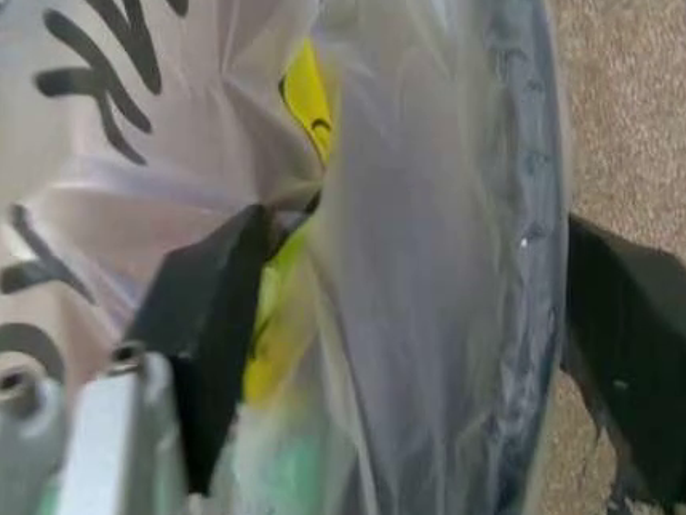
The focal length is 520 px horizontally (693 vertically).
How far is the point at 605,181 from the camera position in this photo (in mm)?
318

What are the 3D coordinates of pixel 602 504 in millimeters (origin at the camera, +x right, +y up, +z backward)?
(145, -104, -291)

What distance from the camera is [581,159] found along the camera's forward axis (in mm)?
324

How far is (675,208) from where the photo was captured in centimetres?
30.3

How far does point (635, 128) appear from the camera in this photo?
31.4cm

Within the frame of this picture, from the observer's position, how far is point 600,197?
31.8 cm

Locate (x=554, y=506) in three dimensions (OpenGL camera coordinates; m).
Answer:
(0.123, -0.108, -0.301)

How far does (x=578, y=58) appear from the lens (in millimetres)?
330

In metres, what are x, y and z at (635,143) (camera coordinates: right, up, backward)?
(0.180, 0.053, -0.314)

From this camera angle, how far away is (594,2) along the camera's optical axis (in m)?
0.33

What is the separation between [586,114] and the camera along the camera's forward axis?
325 millimetres

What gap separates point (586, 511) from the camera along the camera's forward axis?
11.53 inches
